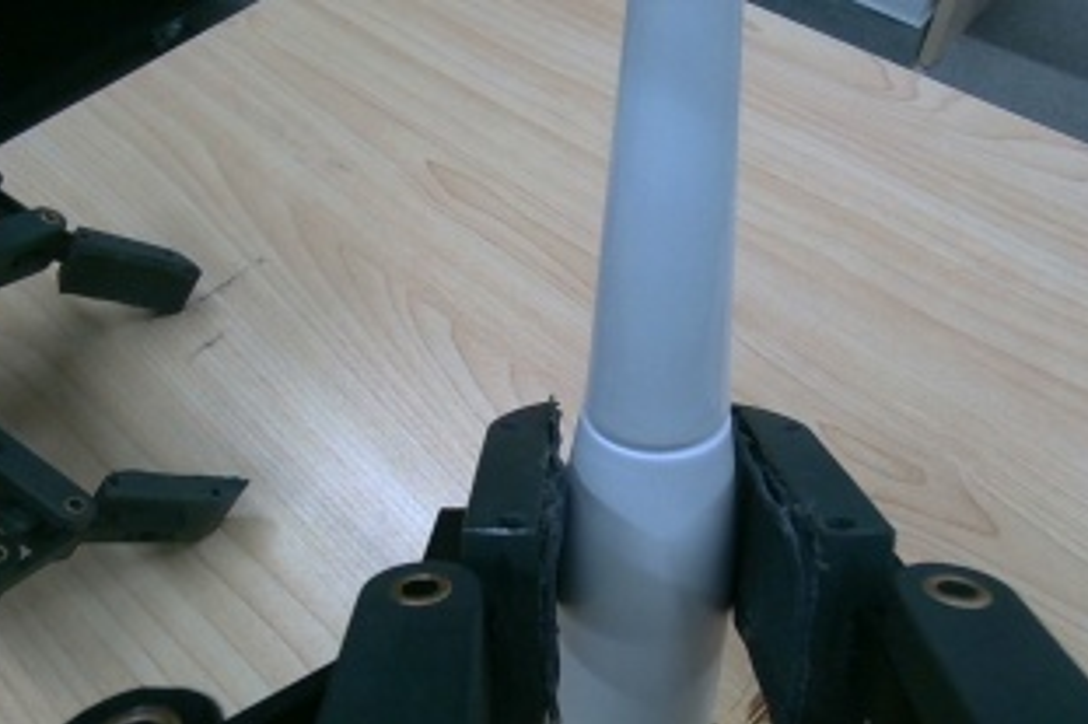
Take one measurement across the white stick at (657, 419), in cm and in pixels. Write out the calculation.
Physical size ≈ 1.7 cm
Edge pixels: (586, 414), (729, 425)
Size in pixels = sqrt((729 - 586)^2 + (425 - 414)^2) = 143 px
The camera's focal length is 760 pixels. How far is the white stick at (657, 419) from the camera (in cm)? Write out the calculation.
Depth = focal length * physical size / size in pixels = 760 * 1.7 / 143 = 9.0 cm
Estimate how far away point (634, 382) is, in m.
0.083
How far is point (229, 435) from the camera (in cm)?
25.5
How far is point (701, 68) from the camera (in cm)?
7.5
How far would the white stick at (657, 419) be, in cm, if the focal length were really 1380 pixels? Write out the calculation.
Depth = focal length * physical size / size in pixels = 1380 * 1.7 / 143 = 16.4 cm
